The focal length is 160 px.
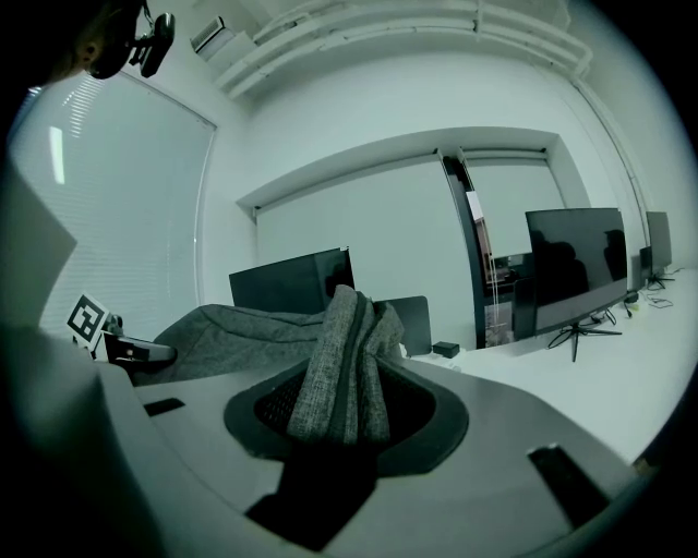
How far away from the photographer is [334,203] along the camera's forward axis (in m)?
0.89

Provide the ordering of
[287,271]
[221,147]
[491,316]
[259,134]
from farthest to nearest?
[259,134] → [221,147] → [491,316] → [287,271]

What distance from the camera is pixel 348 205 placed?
866 millimetres

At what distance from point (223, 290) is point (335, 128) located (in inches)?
44.65

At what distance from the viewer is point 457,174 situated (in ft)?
2.45

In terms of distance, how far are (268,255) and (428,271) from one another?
0.97 meters

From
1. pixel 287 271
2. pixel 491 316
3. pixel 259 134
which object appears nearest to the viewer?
pixel 287 271

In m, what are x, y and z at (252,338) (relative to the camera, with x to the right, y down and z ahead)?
(-0.138, 0.087, 0.207)

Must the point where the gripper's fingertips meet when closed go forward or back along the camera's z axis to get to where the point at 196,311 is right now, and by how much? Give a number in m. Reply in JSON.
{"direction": "forward", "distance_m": 0.123}

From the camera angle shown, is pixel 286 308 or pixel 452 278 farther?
pixel 452 278

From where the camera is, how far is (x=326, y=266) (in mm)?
526

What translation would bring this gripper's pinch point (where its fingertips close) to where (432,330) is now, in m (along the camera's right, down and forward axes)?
(0.413, 0.209, 0.630)

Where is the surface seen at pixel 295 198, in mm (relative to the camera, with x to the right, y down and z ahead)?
(-350, -507, 975)

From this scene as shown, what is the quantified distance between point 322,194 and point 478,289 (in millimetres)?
1006

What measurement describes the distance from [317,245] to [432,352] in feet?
2.54

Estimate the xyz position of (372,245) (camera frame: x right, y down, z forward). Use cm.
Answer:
(11.8, -16.2, 82.8)

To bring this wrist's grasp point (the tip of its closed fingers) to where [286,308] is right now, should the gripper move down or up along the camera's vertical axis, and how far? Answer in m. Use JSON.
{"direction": "down", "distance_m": 0.065}

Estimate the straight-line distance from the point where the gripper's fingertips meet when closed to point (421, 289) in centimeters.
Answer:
73.9

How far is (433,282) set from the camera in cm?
73.7

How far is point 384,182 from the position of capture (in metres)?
0.81

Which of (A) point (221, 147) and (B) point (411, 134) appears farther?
(A) point (221, 147)

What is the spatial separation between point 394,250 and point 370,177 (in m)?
0.44

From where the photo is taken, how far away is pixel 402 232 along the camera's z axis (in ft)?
2.56

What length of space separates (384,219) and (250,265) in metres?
0.92

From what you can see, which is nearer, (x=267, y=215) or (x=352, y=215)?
(x=352, y=215)

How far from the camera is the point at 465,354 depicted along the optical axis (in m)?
0.49

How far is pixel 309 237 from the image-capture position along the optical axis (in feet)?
3.08
